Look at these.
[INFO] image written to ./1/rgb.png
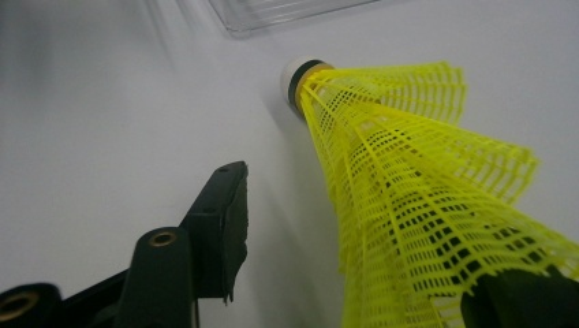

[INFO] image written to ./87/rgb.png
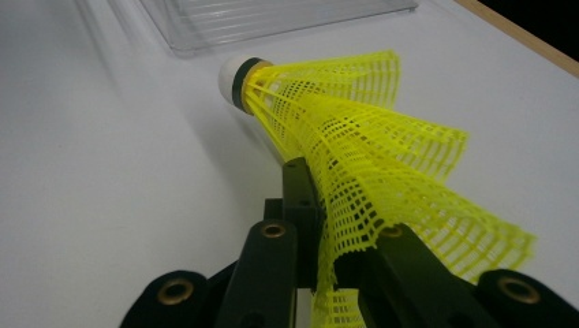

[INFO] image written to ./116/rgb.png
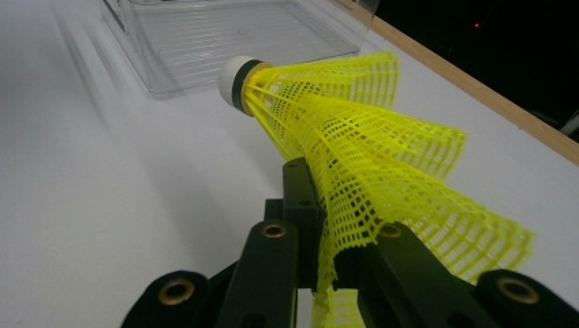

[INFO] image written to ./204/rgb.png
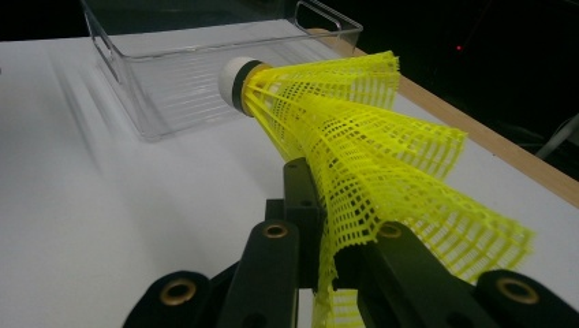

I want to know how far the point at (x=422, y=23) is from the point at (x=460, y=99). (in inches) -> 23
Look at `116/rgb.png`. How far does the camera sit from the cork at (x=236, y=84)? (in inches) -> 5
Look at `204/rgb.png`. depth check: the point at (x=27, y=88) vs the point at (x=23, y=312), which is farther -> point at (x=27, y=88)
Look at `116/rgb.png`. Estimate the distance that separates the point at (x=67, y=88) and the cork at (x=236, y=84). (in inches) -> 7
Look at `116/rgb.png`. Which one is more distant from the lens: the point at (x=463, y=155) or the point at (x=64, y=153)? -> point at (x=463, y=155)
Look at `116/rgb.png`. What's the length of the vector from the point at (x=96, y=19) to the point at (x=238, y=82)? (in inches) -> 11
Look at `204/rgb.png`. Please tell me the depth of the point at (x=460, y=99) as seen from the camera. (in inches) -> 68
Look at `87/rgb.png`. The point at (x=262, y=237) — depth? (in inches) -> 3
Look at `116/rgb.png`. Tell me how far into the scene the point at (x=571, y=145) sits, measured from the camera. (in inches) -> 14
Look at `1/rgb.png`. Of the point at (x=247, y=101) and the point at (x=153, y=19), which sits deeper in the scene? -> point at (x=153, y=19)
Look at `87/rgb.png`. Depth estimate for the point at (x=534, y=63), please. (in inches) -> 11
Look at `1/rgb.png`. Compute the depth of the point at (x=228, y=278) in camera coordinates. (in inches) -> 3
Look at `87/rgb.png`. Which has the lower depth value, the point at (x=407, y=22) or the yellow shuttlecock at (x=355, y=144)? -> yellow shuttlecock at (x=355, y=144)
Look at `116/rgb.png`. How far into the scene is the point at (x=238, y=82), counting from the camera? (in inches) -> 5
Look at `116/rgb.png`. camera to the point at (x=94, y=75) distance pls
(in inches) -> 10
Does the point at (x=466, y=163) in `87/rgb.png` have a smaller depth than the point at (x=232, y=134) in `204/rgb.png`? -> Yes.
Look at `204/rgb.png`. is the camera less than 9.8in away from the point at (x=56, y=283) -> Yes.
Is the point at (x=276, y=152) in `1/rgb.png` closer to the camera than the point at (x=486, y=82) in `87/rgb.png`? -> Yes.
